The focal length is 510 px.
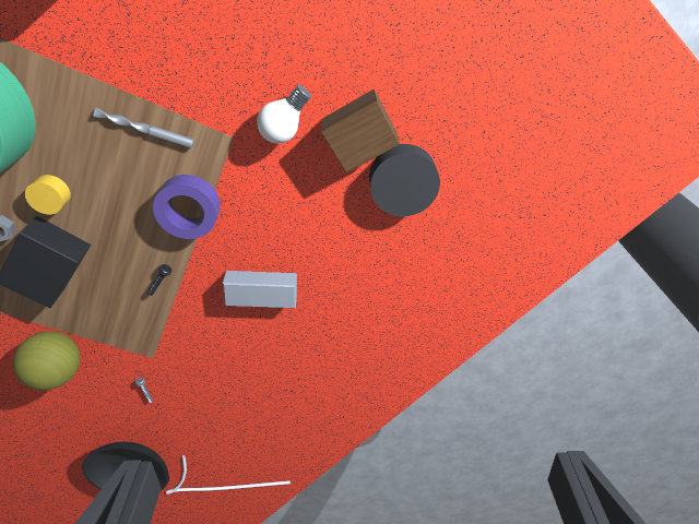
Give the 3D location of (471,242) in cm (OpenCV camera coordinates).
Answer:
(11.2, -1.8, 46.7)

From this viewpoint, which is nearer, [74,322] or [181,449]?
[74,322]

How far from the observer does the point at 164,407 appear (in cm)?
58.2

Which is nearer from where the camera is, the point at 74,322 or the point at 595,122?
the point at 595,122

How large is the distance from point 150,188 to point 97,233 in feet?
0.230

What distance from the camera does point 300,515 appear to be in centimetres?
224.3

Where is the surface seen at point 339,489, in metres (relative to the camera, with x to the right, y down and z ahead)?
(-0.044, 0.957, 2.139)

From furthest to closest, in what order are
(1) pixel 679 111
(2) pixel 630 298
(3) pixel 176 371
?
(2) pixel 630 298 → (3) pixel 176 371 → (1) pixel 679 111

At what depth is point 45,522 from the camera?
70.8 cm

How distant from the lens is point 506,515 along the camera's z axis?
2.284 meters

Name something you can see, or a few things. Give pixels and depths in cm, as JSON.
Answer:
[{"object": "cap", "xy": [404, 180], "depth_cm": 40.9}, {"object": "block", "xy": [359, 131], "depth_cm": 37.4}, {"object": "bolt", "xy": [163, 273], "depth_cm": 46.4}, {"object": "bulb", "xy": [282, 116], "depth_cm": 37.0}]

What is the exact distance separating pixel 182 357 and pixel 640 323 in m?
1.590

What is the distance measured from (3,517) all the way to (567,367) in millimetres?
1627

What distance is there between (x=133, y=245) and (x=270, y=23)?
23.0cm

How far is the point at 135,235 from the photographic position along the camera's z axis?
454 millimetres

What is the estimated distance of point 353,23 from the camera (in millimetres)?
361

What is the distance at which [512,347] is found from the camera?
170.4 centimetres

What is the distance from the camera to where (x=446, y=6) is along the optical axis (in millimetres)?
357
